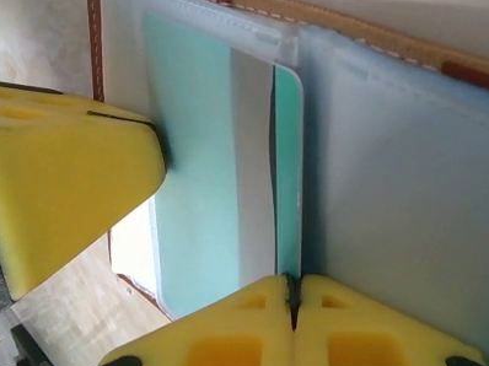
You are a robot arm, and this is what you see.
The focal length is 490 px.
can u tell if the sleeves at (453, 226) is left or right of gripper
right
